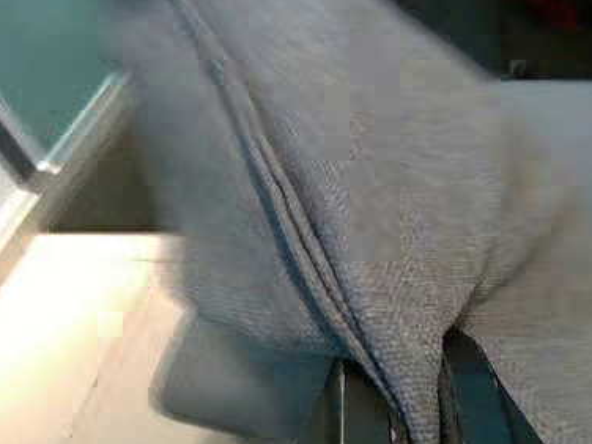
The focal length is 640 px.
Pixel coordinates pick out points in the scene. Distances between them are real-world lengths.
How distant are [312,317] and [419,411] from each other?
24 mm

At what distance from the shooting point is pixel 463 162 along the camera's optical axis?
0.132 m

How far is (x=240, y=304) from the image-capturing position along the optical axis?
11.0 cm

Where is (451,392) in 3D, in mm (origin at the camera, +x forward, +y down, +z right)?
(80, 22, 20)

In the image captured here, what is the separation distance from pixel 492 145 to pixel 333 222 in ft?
0.200

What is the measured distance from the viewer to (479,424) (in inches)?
2.93

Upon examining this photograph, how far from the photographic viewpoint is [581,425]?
0.108 meters

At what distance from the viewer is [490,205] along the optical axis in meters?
0.125

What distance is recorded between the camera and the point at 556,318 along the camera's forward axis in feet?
0.474

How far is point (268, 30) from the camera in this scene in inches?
5.75

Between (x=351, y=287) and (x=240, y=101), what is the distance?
5.0cm

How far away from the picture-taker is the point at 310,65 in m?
0.138

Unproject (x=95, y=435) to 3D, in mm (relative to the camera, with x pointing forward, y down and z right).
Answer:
(1054, 351, -326)

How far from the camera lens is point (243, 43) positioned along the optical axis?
143mm

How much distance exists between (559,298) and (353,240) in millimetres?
77

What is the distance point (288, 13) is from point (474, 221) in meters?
0.070

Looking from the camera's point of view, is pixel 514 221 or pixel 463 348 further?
pixel 514 221

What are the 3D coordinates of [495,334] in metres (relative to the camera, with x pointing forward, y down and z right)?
(0.129, 0.024, 0.042)
